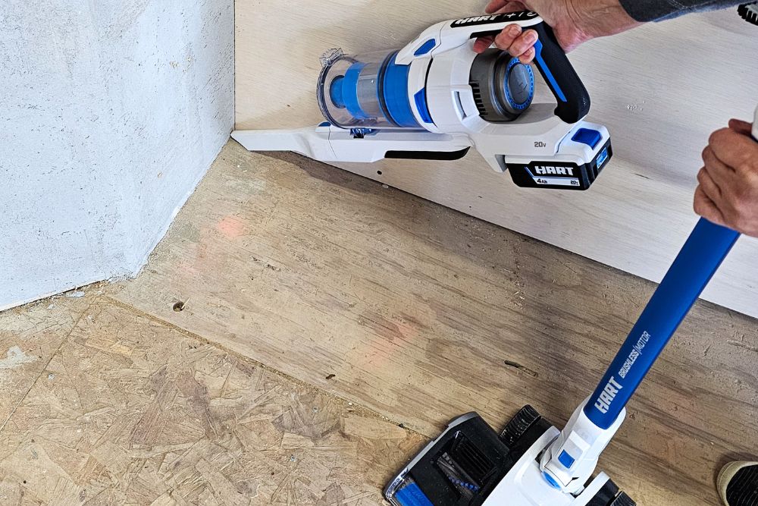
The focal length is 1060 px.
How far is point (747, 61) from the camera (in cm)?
118.6
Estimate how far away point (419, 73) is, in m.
1.209
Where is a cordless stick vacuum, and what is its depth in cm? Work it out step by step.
Location: (453, 108)
Opposite edges: (232, 133), (605, 130)
Apparent span = sqrt((605 - 232)^2 + (133 - 130)^2) = 373 px
Physical span: about 42.1 cm
Depth = focal length * physical span / apparent span = 1060 * 42.1 / 373 = 119.6 cm
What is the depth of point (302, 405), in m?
1.294
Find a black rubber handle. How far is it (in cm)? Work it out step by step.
Location: (560, 76)
Opposite edges: (537, 24), (579, 119)
Apparent span = sqrt((579 - 537)^2 + (119 - 24)^2) = 104 px
Physical span: about 10.9 cm
Depth = focal length * physical span / apparent span = 1060 * 10.9 / 104 = 111.1 cm
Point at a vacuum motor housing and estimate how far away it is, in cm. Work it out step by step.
Location: (393, 96)
Opposite edges: (317, 93), (534, 87)
Apparent span = sqrt((534 - 317)^2 + (93 - 87)^2) = 217 px
Physical span: about 25.9 cm
Depth = focal length * physical span / apparent span = 1060 * 25.9 / 217 = 126.5 cm
